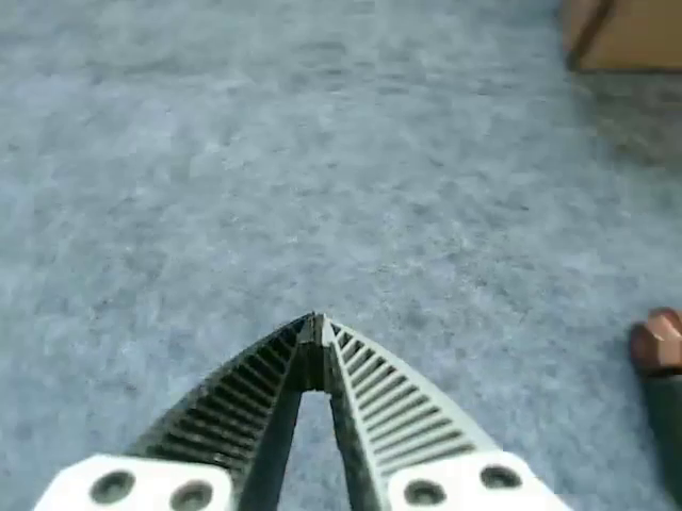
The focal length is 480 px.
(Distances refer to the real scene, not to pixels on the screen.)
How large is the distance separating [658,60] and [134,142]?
0.167 metres

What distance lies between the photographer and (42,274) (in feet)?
0.501

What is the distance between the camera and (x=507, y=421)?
0.433 ft

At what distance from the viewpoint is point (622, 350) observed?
0.134m

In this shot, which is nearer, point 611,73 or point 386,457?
point 386,457

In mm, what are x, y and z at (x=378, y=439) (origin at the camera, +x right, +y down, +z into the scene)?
(8, 34, 87)

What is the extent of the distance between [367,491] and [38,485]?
111 millimetres

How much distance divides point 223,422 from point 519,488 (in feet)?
0.168

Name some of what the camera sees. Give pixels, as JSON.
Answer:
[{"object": "box", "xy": [629, 29]}]

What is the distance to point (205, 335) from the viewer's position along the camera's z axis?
0.471 ft

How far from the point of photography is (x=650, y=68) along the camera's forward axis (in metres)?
0.151

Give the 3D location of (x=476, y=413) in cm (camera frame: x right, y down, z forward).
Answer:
(3.9, 4.5, 13.3)

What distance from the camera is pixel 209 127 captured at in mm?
157

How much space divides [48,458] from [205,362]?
53mm

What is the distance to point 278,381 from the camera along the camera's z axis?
10.2 centimetres

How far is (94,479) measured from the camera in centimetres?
7.2

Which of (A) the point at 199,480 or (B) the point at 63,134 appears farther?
(B) the point at 63,134
